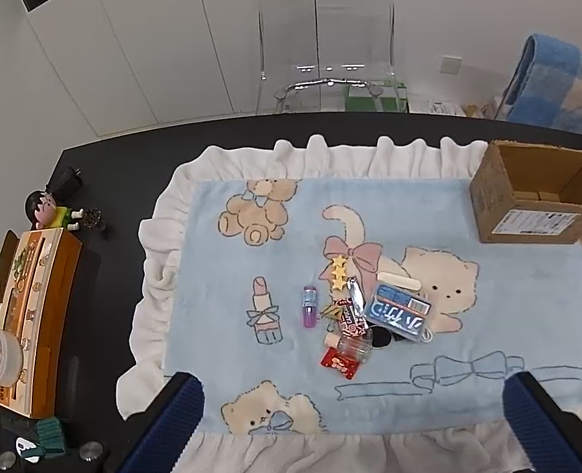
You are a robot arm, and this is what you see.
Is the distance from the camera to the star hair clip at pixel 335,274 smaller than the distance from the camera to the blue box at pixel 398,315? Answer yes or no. No.
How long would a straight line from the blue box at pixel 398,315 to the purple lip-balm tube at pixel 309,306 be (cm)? 11.4
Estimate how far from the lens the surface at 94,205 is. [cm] 60.5
